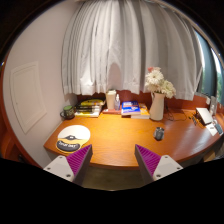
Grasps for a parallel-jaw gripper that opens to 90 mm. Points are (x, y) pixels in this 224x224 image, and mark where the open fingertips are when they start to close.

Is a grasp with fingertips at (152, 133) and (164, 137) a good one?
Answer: Yes

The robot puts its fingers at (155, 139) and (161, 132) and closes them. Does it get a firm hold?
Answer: No

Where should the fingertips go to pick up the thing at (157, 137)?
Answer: [[153, 132], [164, 136]]

